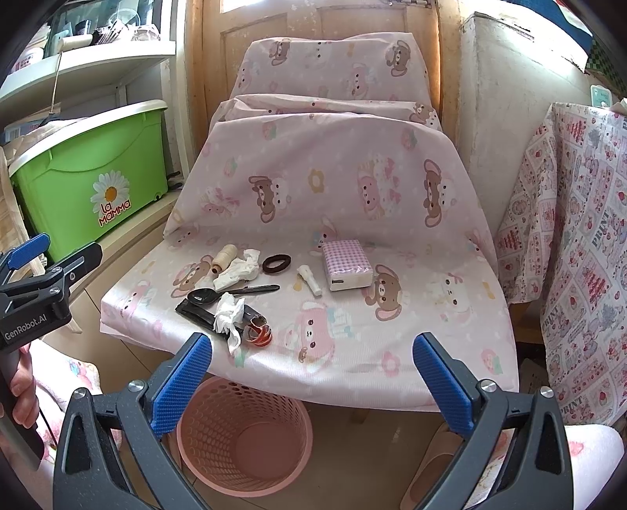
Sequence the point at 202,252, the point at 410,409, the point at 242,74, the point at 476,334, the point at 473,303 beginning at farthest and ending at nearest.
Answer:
the point at 242,74
the point at 202,252
the point at 473,303
the point at 476,334
the point at 410,409

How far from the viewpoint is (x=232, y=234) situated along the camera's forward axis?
0.414 meters

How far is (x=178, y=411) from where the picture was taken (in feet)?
0.228

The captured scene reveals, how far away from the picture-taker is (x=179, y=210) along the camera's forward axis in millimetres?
378

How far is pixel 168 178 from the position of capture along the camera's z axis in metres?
0.586

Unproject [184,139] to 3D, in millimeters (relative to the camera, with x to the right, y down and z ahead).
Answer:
(-345, -334, 513)

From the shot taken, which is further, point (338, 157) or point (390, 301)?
point (338, 157)

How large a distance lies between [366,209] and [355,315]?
0.532 ft

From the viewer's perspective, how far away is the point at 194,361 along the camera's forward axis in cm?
9.0

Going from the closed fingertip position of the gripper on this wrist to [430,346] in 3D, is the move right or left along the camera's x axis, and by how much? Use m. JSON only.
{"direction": "right", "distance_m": 0.050}

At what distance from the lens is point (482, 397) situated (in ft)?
0.184

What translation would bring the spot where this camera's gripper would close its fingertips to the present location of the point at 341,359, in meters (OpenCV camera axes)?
(0.026, 0.053, 0.086)

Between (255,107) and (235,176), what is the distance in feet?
0.564

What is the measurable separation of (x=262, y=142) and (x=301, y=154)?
62 mm

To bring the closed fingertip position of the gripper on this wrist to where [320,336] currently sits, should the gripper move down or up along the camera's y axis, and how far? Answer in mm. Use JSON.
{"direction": "down", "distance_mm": 36}

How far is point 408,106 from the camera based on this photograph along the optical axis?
338 mm

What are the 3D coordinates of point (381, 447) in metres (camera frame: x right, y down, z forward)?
(0.167, 0.448, 0.448)

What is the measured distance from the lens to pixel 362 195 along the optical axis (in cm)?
33.0

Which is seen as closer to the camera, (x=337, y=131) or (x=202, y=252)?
(x=337, y=131)

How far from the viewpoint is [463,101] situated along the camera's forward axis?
35.0cm

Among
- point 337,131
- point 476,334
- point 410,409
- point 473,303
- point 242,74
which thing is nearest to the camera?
point 410,409

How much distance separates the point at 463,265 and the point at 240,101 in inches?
19.27

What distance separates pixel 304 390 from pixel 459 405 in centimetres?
16.5

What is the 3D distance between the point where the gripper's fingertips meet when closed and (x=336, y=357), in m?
0.104

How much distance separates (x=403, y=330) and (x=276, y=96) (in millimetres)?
441

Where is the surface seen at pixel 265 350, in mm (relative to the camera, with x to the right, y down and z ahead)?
(-48, 85, 224)

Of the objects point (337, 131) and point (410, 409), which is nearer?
point (410, 409)
